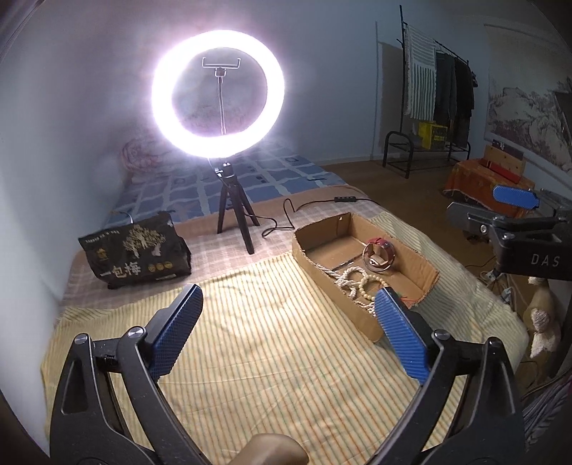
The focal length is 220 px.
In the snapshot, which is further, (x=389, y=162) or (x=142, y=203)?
(x=389, y=162)

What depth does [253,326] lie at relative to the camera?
13.12 inches

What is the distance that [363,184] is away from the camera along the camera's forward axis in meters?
1.66

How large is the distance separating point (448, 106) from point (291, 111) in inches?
64.52

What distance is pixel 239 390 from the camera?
239mm

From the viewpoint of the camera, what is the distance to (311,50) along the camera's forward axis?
139.9 cm

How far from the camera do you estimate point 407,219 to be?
121.5 centimetres

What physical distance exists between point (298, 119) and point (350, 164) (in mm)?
713

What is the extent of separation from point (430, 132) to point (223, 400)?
2.45m

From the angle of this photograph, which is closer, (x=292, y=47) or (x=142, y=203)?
(x=142, y=203)

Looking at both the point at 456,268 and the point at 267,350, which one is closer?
the point at 267,350

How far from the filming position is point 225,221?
1.996 ft

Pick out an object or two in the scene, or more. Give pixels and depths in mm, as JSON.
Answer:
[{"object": "striped yellow cloth", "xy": [250, 358], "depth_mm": 283}, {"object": "black snack bag", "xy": [137, 256], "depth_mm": 376}]

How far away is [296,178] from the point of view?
2.982 feet

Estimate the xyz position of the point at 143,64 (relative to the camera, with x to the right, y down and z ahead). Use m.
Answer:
(-0.895, -1.009, 0.886)

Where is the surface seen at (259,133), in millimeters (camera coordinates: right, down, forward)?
(-55, -188, 426)

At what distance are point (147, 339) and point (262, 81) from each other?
17.53 inches

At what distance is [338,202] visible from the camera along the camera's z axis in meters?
0.68
